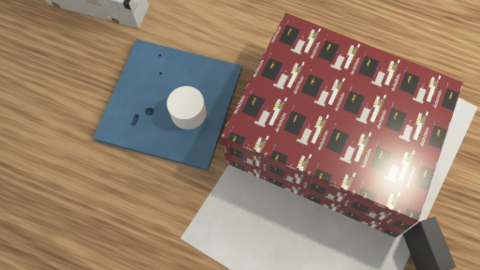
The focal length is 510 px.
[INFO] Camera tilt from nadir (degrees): 21
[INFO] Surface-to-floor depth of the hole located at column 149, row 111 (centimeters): 0.8
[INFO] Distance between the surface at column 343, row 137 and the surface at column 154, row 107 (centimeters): 27.7
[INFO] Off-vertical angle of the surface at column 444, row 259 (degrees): 90
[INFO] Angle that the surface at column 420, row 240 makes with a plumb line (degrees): 0
